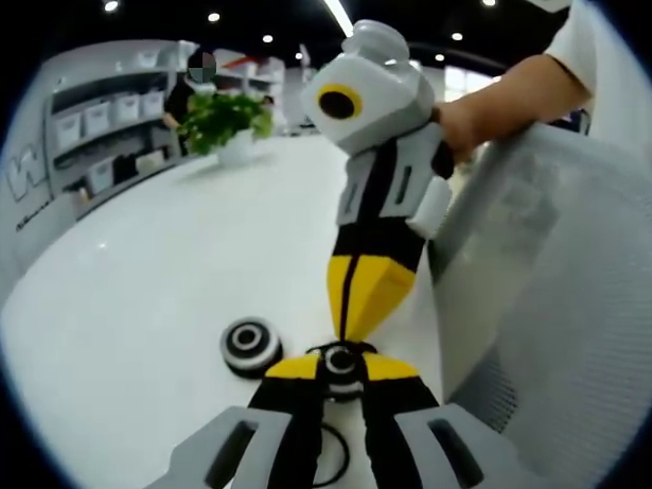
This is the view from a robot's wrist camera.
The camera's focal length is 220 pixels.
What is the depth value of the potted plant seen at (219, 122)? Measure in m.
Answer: 0.606 m
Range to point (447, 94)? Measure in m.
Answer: 3.495 m
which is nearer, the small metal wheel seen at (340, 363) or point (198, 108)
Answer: the small metal wheel seen at (340, 363)
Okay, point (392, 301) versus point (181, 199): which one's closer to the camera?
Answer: point (392, 301)
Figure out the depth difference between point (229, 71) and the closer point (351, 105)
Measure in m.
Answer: 2.061 m
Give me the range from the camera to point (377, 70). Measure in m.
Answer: 0.091 m
